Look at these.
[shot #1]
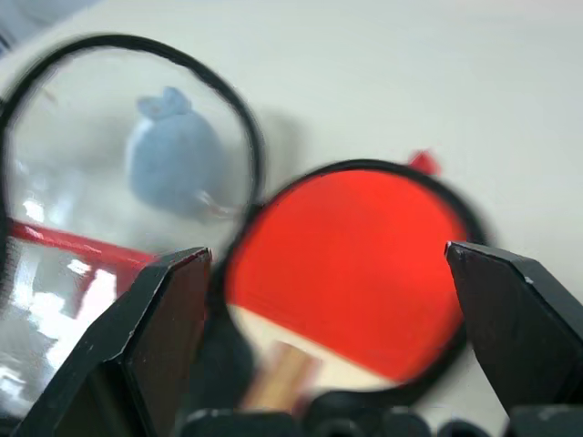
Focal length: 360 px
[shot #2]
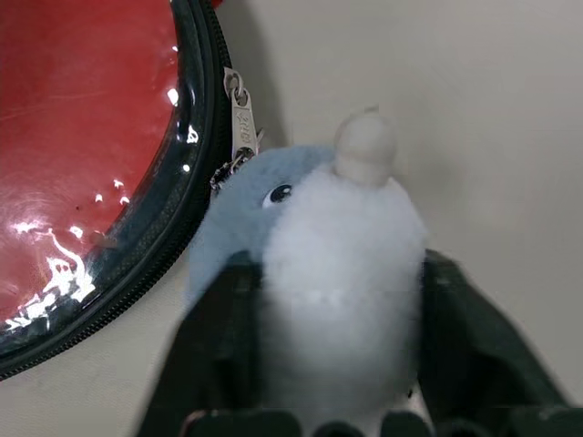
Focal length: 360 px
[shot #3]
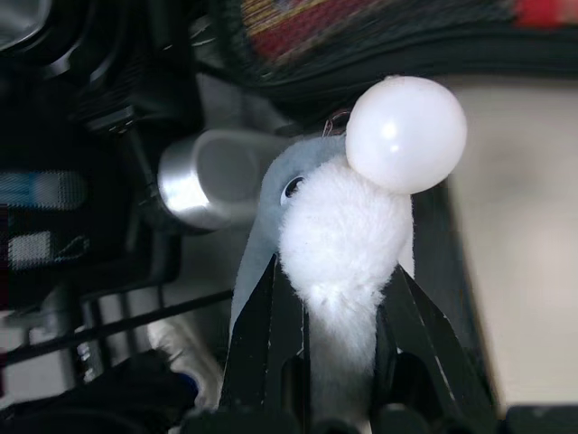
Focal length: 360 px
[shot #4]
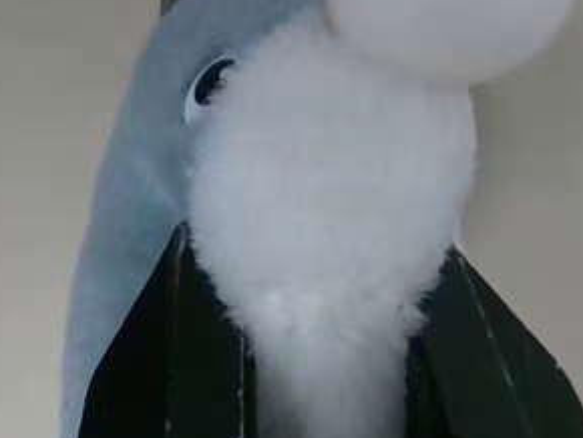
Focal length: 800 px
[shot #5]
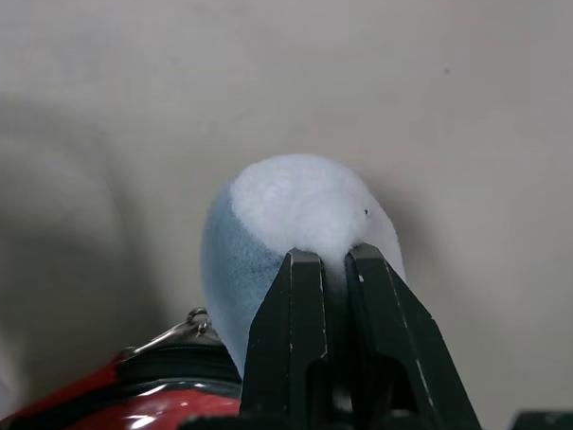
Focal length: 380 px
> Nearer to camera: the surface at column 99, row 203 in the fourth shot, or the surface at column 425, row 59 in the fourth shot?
The surface at column 425, row 59 in the fourth shot is nearer.
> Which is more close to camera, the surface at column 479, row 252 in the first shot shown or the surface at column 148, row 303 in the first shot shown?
It looks like the surface at column 148, row 303 in the first shot shown is nearer.
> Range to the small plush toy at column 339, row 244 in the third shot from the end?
Depth: 7 cm.
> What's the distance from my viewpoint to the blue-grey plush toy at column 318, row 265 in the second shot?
Close to 7 cm.
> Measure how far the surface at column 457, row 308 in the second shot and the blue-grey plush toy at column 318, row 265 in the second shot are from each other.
It's about 3 cm.
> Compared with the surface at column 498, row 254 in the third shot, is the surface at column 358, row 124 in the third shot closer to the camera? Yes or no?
Yes
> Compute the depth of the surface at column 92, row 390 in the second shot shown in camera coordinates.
15 cm or so.
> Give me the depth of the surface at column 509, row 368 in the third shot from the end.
Close to 16 cm.
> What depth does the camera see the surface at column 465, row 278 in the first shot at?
Roughly 9 cm.
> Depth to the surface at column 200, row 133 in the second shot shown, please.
It's 12 cm away.
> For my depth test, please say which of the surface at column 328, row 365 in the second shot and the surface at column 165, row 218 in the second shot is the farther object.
The surface at column 165, row 218 in the second shot is farther.
